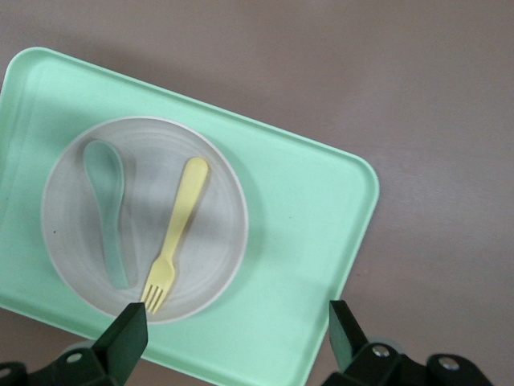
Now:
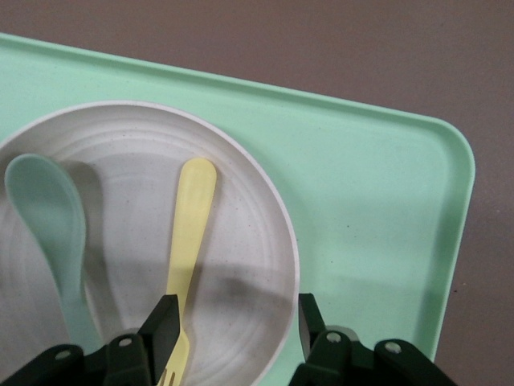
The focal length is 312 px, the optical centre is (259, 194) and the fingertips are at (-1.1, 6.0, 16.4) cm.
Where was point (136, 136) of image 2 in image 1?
[162, 137]
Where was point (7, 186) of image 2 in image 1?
[84, 157]
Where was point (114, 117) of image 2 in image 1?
[151, 125]
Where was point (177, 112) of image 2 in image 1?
[189, 129]
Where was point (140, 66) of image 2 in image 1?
[172, 95]
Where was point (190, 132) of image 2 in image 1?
[195, 141]
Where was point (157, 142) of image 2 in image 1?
[174, 143]
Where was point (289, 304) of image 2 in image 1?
[241, 248]
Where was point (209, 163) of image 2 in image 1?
[204, 162]
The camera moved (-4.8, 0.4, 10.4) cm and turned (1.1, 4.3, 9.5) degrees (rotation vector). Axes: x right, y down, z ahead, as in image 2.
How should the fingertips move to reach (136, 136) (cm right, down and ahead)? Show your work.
Same point in image 1: (162, 137)
Lens distortion: small
With the camera's turn undone = (162, 137) rotated by (-1.1, -4.3, -9.5) degrees = (128, 161)
Disparity in y = 161 - 136 = 25 px
Pixels from centre = 161 - 194 = -33 px
Depth = (focal length * move down - pixels from centre * move ahead) / disparity = (312 * 0.4 - (-33) * 10.4) / 25 = (124.8 - (-343.2)) / 25 = 468 / 25 = 18.7 cm
Right of the camera = (x - centre x) * depth / focal length = (136 - 259) * 18.7 / 312 = -7.4 cm
Down from the camera = (y - centre y) * depth / focal length = (136 - 194) * 18.7 / 312 = -3.5 cm
Offset = (right, down, depth) - fingertips = (-7.4, -3.5, 18.7) - (-1.1, 6.0, 16.4) = (-6.3, -9.5, 2.3) cm
Between the fingers? no
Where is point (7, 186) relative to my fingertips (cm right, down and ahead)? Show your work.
Same point in image 1: (84, 157)
Lens distortion: small
With the camera's turn undone = (84, 157) rotated by (-1.1, -4.3, -9.5) degrees = (49, 194)
Disparity in x = 49 - 7 = 42 px
Pixels from centre = 49 - 259 = -210 px
Depth = (focal length * move right - pixels from centre * move ahead) / disparity = (312 * (-4.8) - (-210) * 10.4) / 42 = (-1497.6 - (-2184)) / 42 = 686.4 / 42 = 16.3 cm
Right of the camera = (x - centre x) * depth / focal length = (7 - 259) * 16.3 / 312 = -13.2 cm
Down from the camera = (y - centre y) * depth / focal length = (186 - 194) * 16.3 / 312 = -0.4 cm
Offset = (right, down, depth) - fingertips = (-13.2, -0.4, 16.3) - (-1.1, 6.0, 16.4) = (-12.1, -6.4, -0.1) cm
Between the fingers? no
